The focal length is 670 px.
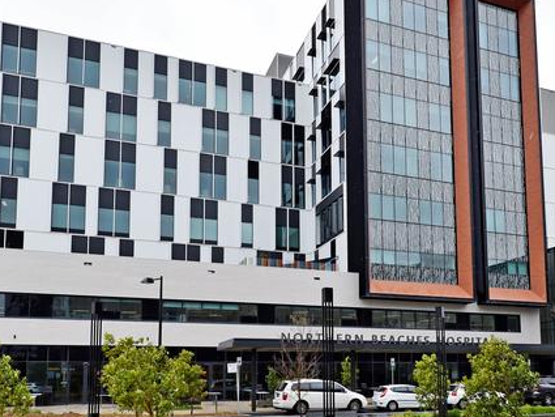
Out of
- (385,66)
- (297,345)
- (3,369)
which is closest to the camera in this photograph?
(3,369)

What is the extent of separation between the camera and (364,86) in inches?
1928

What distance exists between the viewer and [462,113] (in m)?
52.2

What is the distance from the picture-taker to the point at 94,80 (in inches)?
1989

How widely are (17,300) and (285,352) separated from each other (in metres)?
16.1

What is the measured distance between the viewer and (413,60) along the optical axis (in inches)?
2053

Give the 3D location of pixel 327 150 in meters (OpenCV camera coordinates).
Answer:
(3.90, -4.48, 53.31)

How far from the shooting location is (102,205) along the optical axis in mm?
48739

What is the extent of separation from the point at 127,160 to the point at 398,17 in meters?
23.2

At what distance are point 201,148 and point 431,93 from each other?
1824 cm

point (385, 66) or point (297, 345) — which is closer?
point (297, 345)

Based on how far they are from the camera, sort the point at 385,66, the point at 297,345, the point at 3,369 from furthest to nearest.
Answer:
the point at 385,66 → the point at 297,345 → the point at 3,369

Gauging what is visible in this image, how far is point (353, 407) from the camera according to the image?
1272 inches

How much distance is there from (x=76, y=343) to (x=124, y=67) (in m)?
22.0

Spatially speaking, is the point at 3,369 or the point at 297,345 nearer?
the point at 3,369

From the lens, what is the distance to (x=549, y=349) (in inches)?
1894

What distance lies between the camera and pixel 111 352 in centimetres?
1413

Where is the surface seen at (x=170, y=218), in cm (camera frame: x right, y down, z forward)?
(-806, 81, 5091)

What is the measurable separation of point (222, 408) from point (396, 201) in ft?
66.6

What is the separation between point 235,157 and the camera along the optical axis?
53.9 m

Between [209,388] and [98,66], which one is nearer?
[209,388]

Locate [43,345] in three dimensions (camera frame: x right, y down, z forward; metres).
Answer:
(-13.65, 8.01, 39.12)

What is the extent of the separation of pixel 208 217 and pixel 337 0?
19.8 m
